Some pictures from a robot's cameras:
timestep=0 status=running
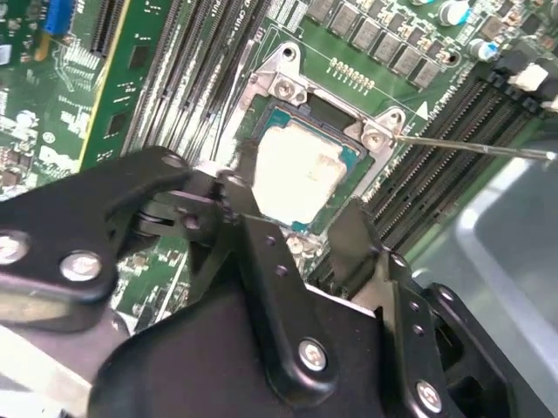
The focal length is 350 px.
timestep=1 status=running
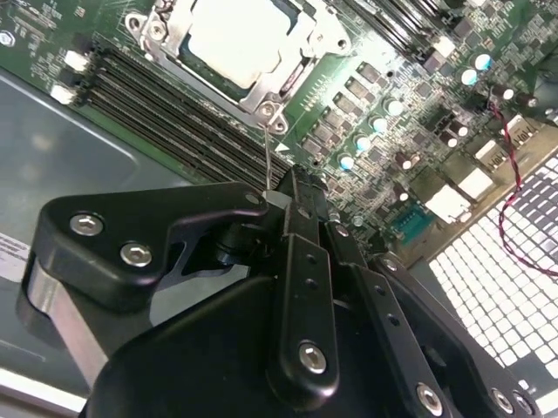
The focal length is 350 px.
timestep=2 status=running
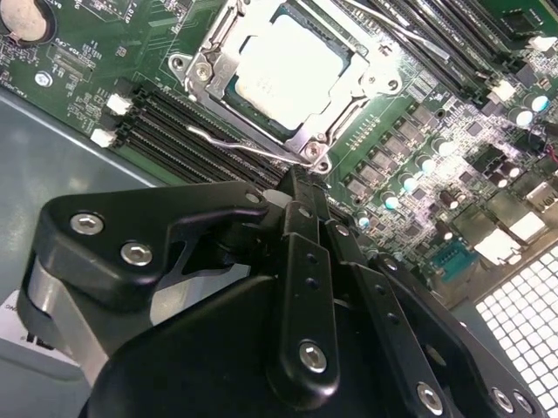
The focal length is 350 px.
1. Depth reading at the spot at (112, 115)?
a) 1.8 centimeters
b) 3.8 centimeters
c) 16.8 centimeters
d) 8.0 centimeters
c)
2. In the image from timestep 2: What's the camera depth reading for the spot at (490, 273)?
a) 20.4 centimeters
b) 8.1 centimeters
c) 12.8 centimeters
a)
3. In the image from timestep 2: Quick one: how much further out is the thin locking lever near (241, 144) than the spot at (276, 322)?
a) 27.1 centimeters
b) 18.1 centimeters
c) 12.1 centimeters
c)
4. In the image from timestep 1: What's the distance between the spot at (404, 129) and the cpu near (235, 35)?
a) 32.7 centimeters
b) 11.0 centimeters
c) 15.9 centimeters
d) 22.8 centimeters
b)
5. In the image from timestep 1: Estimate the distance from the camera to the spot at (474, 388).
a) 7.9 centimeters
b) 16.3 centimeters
a)
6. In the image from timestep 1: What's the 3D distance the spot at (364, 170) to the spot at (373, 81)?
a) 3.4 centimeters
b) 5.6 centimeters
b)
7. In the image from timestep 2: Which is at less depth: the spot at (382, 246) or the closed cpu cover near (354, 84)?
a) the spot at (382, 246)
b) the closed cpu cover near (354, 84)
b)
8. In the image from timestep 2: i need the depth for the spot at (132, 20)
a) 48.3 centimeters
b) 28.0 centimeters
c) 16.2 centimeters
c)
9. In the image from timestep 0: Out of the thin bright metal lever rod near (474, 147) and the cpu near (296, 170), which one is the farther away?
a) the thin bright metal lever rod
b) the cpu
b)
